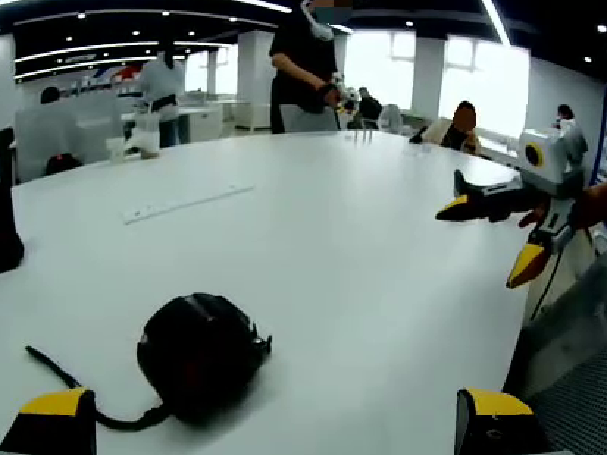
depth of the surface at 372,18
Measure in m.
4.981 meters
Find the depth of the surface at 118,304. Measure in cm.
30.3 centimeters
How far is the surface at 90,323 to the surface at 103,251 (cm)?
16.4 centimeters
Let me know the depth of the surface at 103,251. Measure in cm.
40.0 centimeters
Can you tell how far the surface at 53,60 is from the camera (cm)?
432.3 centimeters
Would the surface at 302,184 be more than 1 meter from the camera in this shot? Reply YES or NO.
NO
